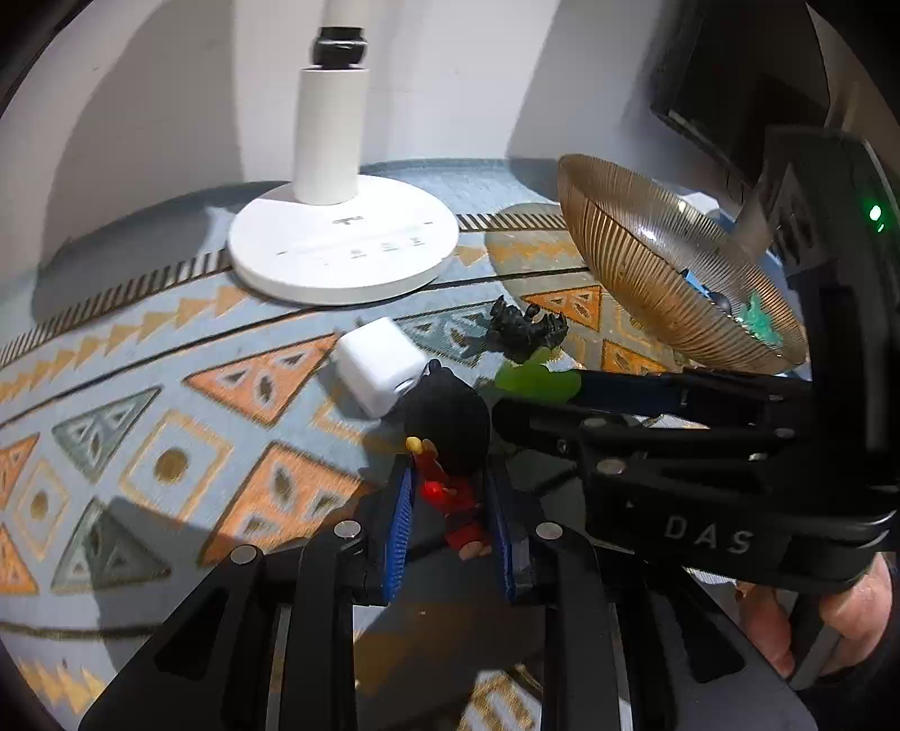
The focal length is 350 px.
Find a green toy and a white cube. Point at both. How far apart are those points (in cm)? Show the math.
Green toy: at (535, 379), depth ≈ 14.5 cm
White cube: at (379, 366), depth ≈ 12.8 cm
Difference across the image ≈ 6.3 cm
Depth difference = 14.5 − 12.8 = 1.7 cm
Straight-line distance = √(difference across the image² + depth difference²) = √(6.3² + 1.7²) = 6.5 cm
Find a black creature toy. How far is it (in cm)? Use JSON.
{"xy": [526, 332], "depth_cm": 17.0}
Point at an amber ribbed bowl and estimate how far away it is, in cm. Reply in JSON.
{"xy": [669, 280], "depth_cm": 15.0}
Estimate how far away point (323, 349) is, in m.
0.160
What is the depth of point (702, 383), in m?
0.116
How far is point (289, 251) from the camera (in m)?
0.175
